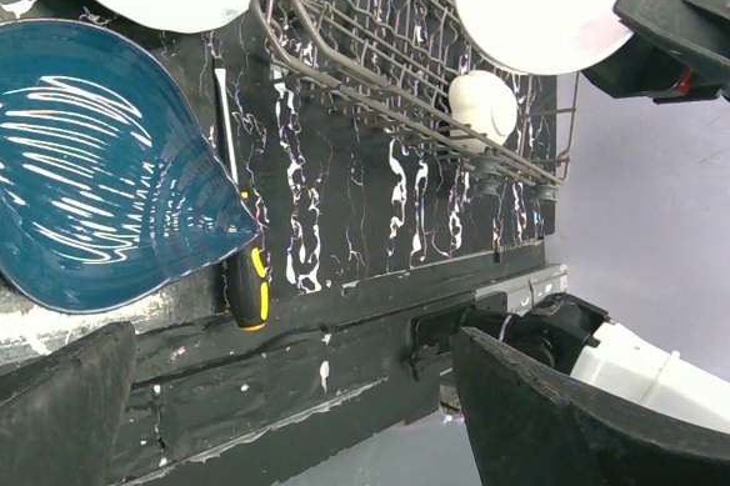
Prompt: How far does the hand have to reach forward to get level with the screwdriver seen at 245,266?
(1) 17 cm
(2) 34 cm
Response: 1

Prompt: Give the straight-line distance between the dark blue plate seen at 46,129 and the tool tip.
(1) 12 cm
(2) 23 cm
Response: 2

Prompt: Sideways distance, fingertips to the screwdriver seen at 245,266?
(1) 4 cm right
(2) 4 cm left
Response: 2

Prompt: Compared with the jaws, is the white bowl seen at 543,28 on the left or the right?
(1) left
(2) right
Response: 2

Prompt: After a 40 cm push forward along its pointing axis, is the end effector still shy of the white bowl seen at 543,28?
(1) Yes
(2) No
Response: 2

